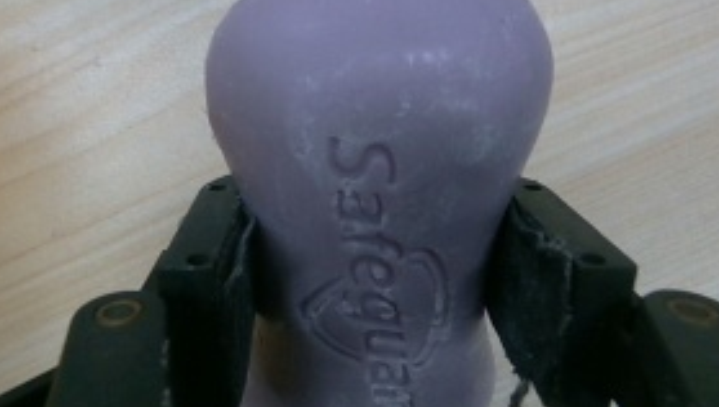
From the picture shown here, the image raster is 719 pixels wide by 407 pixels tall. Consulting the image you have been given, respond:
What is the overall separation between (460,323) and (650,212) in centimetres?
10.9

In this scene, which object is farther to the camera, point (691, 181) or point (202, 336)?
point (691, 181)

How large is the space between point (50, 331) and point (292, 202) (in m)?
0.113

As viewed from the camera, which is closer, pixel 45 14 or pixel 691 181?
pixel 45 14

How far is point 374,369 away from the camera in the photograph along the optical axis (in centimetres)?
8.6

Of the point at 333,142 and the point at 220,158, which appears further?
the point at 220,158

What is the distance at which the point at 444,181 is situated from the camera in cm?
7.3

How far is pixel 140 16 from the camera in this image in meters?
0.148

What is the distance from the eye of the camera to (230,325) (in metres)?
0.072

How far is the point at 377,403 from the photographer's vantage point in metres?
0.088

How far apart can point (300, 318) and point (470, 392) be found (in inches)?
1.24

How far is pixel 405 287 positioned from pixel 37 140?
0.391 feet

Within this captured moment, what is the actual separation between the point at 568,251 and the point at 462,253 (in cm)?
1.4

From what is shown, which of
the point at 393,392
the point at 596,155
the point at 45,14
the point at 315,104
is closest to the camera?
the point at 315,104

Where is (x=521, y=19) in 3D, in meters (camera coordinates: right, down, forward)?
(0.021, -0.024, 0.072)

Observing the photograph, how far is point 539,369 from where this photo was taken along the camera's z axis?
80 mm

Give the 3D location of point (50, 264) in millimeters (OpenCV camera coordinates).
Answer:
(-85, 17, 149)

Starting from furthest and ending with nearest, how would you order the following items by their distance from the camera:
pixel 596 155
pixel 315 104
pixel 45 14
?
pixel 596 155
pixel 45 14
pixel 315 104

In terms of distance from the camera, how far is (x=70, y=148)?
148 millimetres

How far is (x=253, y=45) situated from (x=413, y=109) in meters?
0.022

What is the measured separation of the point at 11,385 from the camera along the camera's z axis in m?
0.150

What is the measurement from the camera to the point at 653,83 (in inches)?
6.58

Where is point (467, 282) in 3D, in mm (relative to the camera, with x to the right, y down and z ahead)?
(16, 12, 86)
